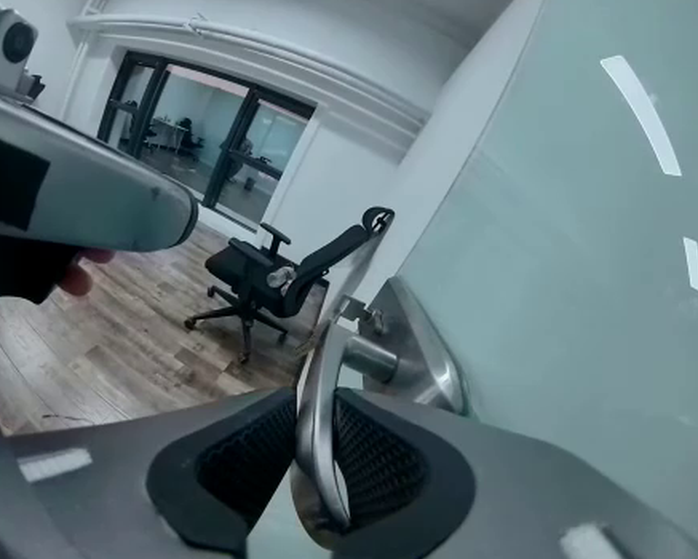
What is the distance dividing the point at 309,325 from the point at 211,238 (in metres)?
1.408

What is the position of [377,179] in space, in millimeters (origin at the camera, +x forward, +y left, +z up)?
(2178, -283, 943)

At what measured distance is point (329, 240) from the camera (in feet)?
7.803

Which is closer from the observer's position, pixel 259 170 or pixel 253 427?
pixel 253 427

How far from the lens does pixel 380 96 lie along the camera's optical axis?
1.705 meters

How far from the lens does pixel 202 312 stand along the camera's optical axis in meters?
1.337

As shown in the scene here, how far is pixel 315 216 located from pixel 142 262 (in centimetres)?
157.6

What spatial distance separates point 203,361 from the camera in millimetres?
1062

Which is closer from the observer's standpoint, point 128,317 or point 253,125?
point 128,317

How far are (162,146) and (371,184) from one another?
9.462ft

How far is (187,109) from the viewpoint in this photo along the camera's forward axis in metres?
2.257

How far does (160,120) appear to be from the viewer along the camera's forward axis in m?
2.309

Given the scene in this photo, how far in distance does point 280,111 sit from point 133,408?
9.294 ft

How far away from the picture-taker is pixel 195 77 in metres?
2.034

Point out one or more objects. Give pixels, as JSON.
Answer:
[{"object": "silver lever", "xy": [315, 388]}]

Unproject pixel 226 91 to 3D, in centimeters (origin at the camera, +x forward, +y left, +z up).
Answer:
(217.3, 140.3, 223.7)

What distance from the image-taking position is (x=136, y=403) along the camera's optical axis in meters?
0.690

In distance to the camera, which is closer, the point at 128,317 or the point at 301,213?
the point at 128,317
